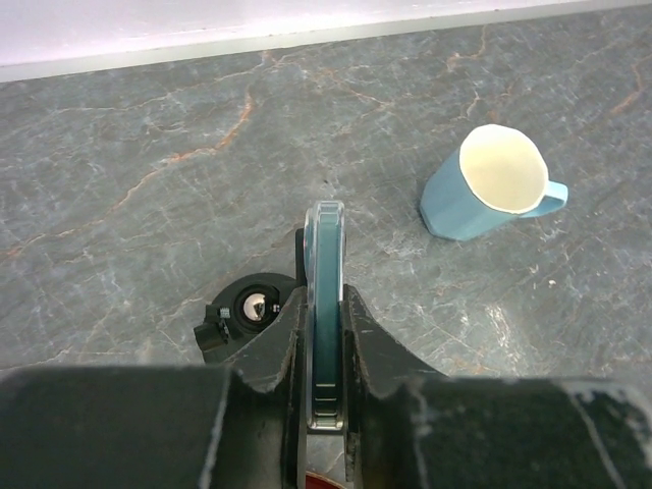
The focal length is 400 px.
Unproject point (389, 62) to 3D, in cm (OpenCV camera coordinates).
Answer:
(7.0, -22.4, 48.6)

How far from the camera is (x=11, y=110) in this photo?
38.0 centimetres

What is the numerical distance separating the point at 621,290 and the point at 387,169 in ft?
0.994

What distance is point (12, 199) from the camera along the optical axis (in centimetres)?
35.6

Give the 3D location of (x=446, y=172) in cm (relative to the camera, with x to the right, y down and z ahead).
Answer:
(10.0, -6.4, 35.0)

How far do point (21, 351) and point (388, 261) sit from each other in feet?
1.084

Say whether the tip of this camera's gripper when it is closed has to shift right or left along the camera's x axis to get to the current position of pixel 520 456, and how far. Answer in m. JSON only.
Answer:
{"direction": "right", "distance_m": 0.016}

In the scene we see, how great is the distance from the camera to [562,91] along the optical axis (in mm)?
529

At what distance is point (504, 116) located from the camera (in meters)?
0.496

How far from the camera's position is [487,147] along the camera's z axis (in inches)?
13.53

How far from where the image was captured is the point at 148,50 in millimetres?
428

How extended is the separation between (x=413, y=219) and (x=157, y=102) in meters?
0.294

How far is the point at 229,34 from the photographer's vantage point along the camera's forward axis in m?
0.454

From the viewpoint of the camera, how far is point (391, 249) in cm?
41.3

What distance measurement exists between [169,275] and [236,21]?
29.7 cm

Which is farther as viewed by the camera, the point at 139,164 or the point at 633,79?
the point at 633,79

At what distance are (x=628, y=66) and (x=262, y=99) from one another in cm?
52.9

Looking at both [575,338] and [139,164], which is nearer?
[139,164]

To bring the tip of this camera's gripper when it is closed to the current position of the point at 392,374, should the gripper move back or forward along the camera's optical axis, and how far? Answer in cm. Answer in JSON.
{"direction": "back", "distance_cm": 7.6}

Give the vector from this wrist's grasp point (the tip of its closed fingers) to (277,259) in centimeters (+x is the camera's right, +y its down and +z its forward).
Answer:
(-5.1, -0.6, 23.7)

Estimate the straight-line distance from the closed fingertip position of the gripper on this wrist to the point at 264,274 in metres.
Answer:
0.211

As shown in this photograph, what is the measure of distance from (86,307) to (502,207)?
36.8 cm

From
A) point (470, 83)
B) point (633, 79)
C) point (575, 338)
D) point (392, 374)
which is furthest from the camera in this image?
point (633, 79)

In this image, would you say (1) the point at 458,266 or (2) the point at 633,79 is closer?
(1) the point at 458,266

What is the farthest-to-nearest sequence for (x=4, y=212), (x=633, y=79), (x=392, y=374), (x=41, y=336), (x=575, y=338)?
(x=633, y=79)
(x=575, y=338)
(x=4, y=212)
(x=41, y=336)
(x=392, y=374)

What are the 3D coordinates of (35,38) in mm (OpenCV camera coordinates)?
(-293, -205, 391)

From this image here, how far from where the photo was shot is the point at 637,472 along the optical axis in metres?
0.029
